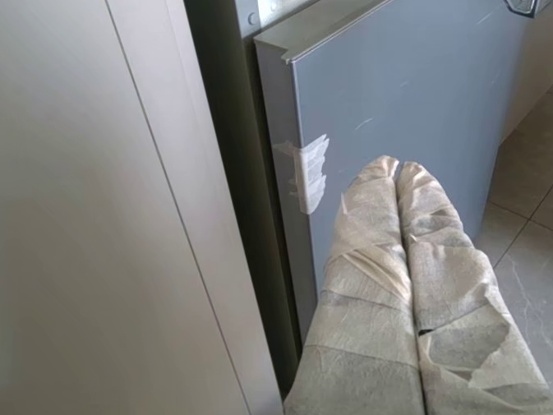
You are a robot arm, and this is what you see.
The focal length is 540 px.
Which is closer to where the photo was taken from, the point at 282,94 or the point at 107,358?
the point at 282,94

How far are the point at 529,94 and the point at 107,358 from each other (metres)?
1.309 meters

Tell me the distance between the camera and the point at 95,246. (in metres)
0.490 meters

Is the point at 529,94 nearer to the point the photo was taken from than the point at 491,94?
no

